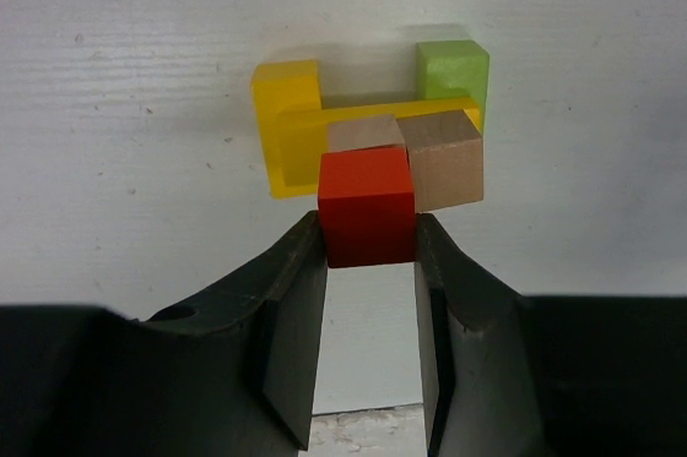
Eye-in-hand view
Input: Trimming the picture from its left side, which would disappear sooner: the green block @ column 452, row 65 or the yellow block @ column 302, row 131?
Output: the yellow block
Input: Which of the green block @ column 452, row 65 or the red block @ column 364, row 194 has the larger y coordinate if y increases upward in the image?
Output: the green block
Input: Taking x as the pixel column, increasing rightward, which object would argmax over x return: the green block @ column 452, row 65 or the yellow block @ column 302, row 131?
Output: the green block
